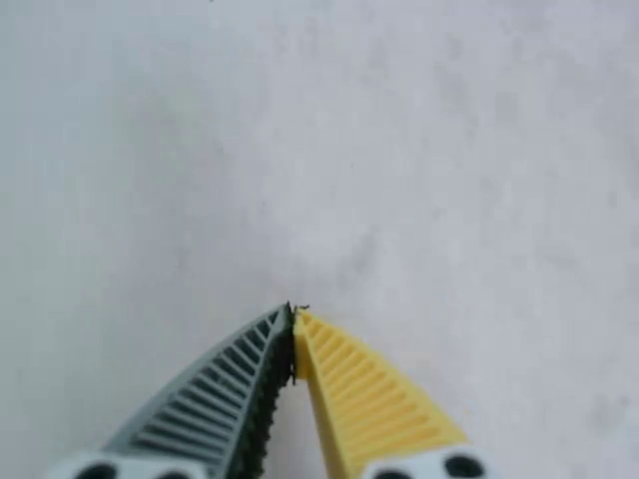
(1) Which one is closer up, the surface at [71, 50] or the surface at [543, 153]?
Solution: the surface at [543, 153]
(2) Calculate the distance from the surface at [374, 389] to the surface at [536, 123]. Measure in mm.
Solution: around 127 millimeters
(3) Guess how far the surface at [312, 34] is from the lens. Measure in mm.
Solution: around 214 millimeters
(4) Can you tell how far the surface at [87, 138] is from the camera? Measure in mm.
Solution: around 240 millimeters
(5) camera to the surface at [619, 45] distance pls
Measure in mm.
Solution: around 169 millimeters
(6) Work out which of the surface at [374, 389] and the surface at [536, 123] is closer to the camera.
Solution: the surface at [374, 389]
